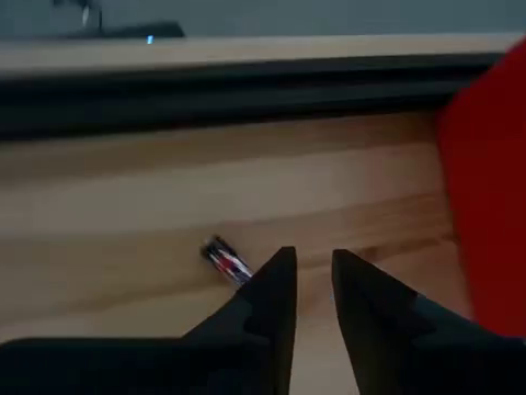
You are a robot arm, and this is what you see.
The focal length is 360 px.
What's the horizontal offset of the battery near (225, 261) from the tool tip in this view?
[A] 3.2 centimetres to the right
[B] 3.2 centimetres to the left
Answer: [B] 3.2 centimetres to the left
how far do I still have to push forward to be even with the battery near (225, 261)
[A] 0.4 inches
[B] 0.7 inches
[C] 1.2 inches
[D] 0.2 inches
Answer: [C] 1.2 inches
